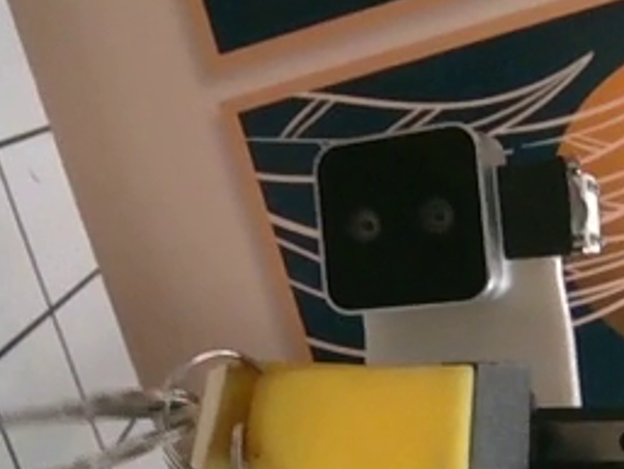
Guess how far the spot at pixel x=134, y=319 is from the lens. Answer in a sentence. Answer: The distance between the lens and the spot at pixel x=134, y=319 is 27.3in.
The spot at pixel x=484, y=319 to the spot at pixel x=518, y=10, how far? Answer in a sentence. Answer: The distance from the spot at pixel x=484, y=319 to the spot at pixel x=518, y=10 is 18.8in.
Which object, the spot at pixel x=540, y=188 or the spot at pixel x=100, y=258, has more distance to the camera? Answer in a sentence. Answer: Of the spot at pixel x=540, y=188 and the spot at pixel x=100, y=258, the more distant from the viewpoint is the spot at pixel x=100, y=258.
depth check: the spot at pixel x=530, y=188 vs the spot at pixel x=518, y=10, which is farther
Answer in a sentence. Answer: Seen from the camera, of the spot at pixel x=530, y=188 and the spot at pixel x=518, y=10 the further one is the spot at pixel x=518, y=10.
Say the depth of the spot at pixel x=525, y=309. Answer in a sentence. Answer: The picture puts the spot at pixel x=525, y=309 at a depth of 8.9in.
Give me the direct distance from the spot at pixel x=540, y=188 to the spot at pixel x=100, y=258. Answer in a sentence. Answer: The spot at pixel x=540, y=188 and the spot at pixel x=100, y=258 are 20.2in apart.
